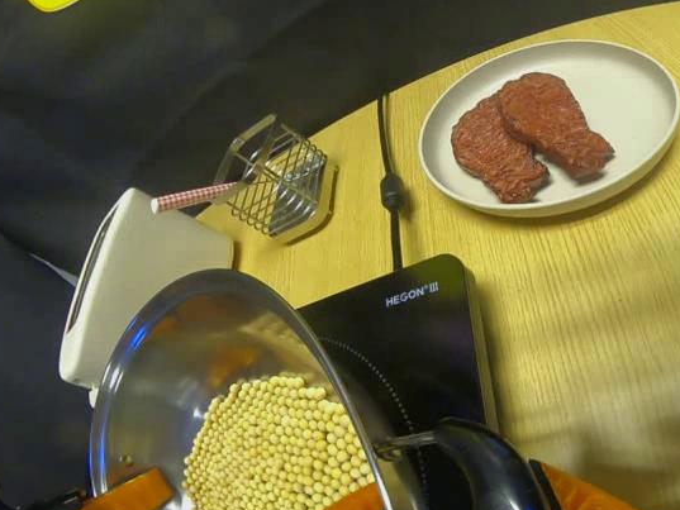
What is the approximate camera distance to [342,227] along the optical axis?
1.220 feet

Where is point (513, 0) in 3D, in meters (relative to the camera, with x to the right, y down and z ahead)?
(0.156, -0.333, 0.343)

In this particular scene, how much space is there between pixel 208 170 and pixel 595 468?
59.4 centimetres

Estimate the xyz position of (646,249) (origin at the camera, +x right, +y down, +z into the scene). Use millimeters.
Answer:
(170, -8, 181)

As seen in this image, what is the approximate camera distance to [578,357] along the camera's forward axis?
18.1cm

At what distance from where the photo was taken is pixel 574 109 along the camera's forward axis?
0.244 meters

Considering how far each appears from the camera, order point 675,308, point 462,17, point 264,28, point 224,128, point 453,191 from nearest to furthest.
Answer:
point 675,308 < point 453,191 < point 462,17 < point 264,28 < point 224,128

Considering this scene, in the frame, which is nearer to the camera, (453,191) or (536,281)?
(536,281)

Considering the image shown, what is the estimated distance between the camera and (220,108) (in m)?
0.494

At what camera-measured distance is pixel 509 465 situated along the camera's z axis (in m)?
0.086

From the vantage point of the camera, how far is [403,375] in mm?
189

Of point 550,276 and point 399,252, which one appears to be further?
point 399,252

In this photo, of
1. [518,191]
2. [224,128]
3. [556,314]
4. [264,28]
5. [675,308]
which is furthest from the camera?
[224,128]

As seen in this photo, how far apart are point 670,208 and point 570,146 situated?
8.0 centimetres

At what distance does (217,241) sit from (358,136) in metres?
0.207

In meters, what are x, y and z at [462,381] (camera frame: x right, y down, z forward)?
(0.053, 0.064, 0.166)

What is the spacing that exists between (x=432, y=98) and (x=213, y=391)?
37.6cm

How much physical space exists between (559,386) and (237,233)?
1.407ft

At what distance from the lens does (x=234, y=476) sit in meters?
0.208

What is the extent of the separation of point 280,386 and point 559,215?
0.690 feet

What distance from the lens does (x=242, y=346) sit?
23.8cm

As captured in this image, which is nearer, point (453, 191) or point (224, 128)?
point (453, 191)

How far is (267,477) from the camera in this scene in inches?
7.53
